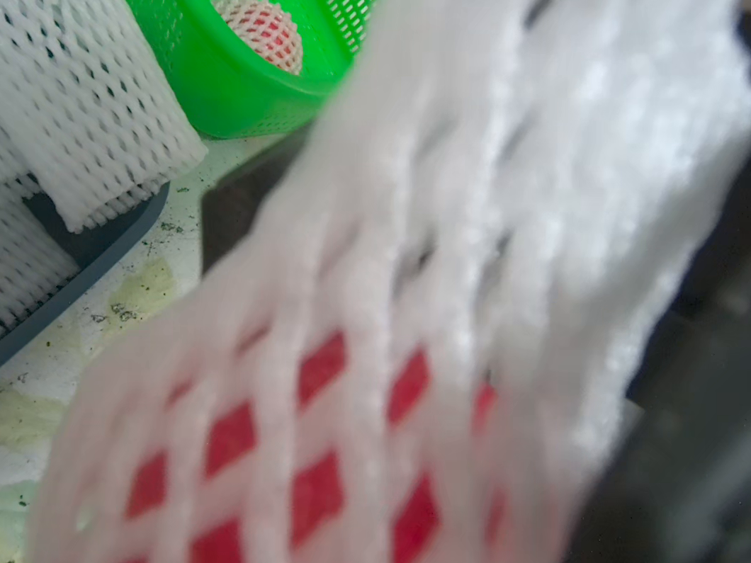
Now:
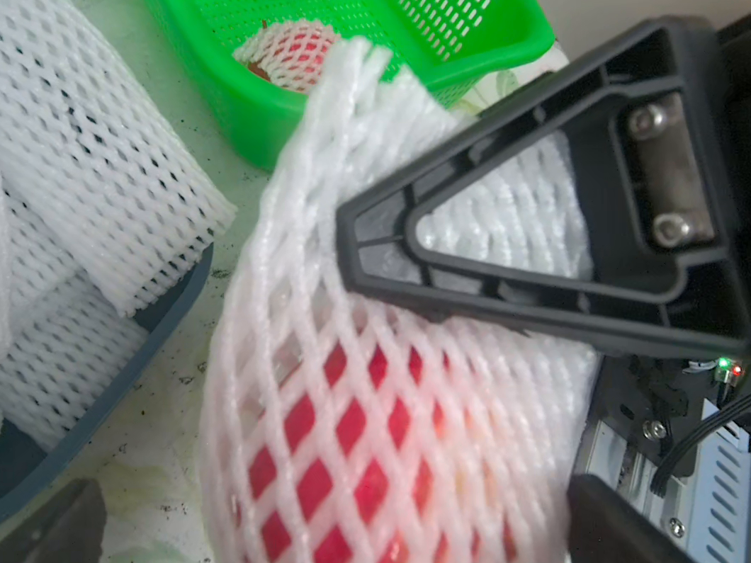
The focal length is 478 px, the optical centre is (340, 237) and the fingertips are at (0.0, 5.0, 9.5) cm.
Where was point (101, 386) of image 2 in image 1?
[20, 302]
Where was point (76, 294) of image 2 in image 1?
[2, 202]
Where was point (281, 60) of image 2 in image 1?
[245, 29]
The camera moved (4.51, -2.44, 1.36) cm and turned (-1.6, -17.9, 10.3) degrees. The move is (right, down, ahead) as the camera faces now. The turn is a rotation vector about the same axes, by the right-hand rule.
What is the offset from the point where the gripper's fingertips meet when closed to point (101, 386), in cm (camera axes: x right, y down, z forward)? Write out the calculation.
Same point in image 1: (20, 302)
Lens distortion: small
With the camera's turn undone = (20, 302) rotated by (1.6, 17.9, -10.3) degrees = (217, 317)
Shift in x = 217 − 101 = 116 px
Pixels from centre = 217 − 340 = -123 px
Depth = (focal length × move right − pixels from centre × move ahead) / shift = (478 × 4.51 − (-123) × 1.36) / 116 = (2155.78 − (-167.28)) / 116 = 2323.06 / 116 = 20.0 cm
Right of the camera ≈ -10.0 cm
Down from the camera ≈ 5.9 cm
Offset = (right, down, depth) − fingertips = (-10.0, 5.9, 20.0) − (0.0, 5.0, 9.5) = (-10.0, 0.9, 10.5) cm
Would the fingertips close on that exact spot? no
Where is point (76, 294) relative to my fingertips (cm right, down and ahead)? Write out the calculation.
Same point in image 1: (2, 202)
Lens distortion: small
With the camera's turn undone = (2, 202) rotated by (1.6, 17.9, -10.3) degrees = (188, 235)
Shift in x = 188 − 76 = 112 px
Pixels from centre = 188 − 340 = -152 px
Depth = (focal length × move right − pixels from centre × move ahead) / shift = (478 × 4.51 − (-152) × 1.36) / 112 = (2155.78 − (-206.72)) / 112 = 2362.5 / 112 = 21.1 cm
Right of the camera = (x − centre x) × depth / focal length = (76 − 340) × 21.1 / 478 = -11.7 cm
Down from the camera = (y − centre y) × depth / focal length = (294 − 237) × 21.1 / 478 = 2.5 cm
Offset = (right, down, depth) − fingertips = (-11.7, 2.5, 21.1) − (0.0, 5.0, 9.5) = (-11.7, -2.5, 11.6) cm
Would the fingertips close on that exact spot? no
